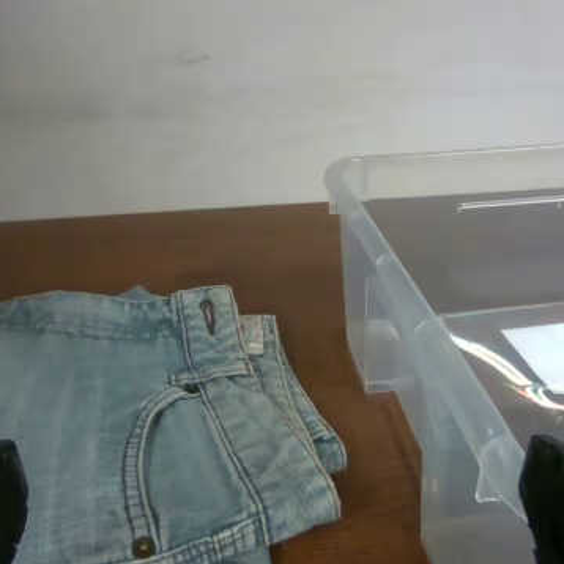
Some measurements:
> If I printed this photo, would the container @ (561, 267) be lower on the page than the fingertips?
no
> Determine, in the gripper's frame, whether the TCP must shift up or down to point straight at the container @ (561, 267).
down
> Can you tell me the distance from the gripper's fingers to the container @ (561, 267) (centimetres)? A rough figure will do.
38 centimetres
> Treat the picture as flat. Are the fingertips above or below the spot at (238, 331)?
below
